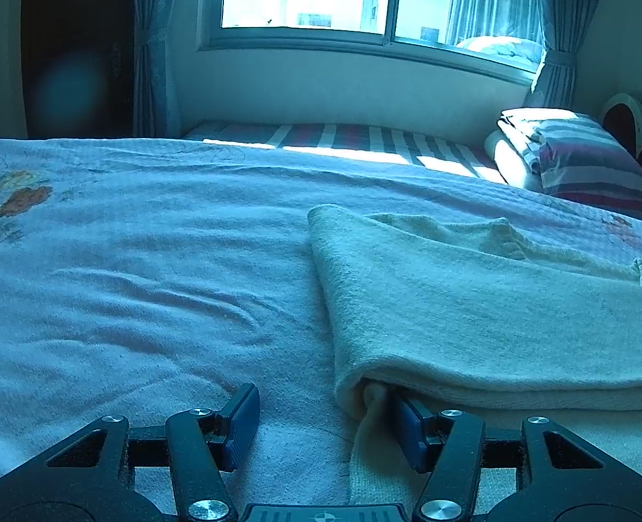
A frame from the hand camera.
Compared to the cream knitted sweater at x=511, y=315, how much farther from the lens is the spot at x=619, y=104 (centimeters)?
I'd say 121.3cm.
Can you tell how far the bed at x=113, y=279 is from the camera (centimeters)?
21.1cm from the camera.
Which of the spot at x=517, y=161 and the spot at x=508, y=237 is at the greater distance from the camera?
The spot at x=517, y=161 is further away.
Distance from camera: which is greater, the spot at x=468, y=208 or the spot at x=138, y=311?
The spot at x=468, y=208 is farther.
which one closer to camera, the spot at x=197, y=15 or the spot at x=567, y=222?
Should be the spot at x=567, y=222.
